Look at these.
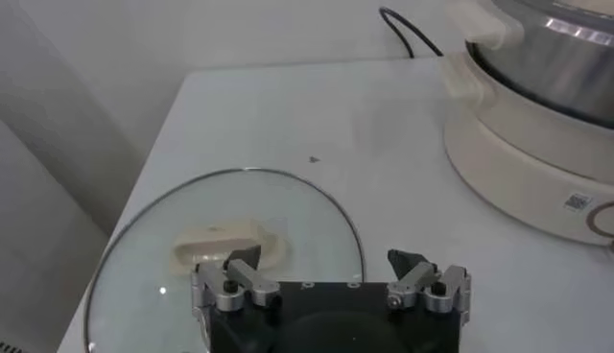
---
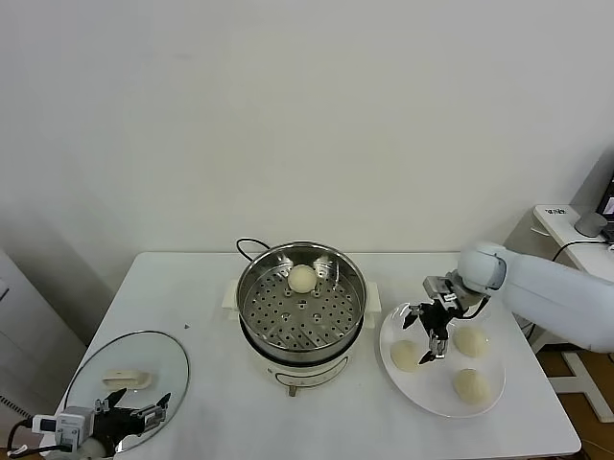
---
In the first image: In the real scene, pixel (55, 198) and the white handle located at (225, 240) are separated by 569 millimeters, point to point.
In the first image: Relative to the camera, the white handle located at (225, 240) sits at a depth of 286 millimeters.
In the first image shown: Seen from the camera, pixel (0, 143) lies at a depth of 542 millimeters.
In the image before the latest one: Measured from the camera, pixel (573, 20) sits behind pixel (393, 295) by 90 millimeters.
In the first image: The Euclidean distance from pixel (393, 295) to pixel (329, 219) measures 224 millimeters.
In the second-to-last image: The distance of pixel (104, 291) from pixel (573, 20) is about 479 millimeters.
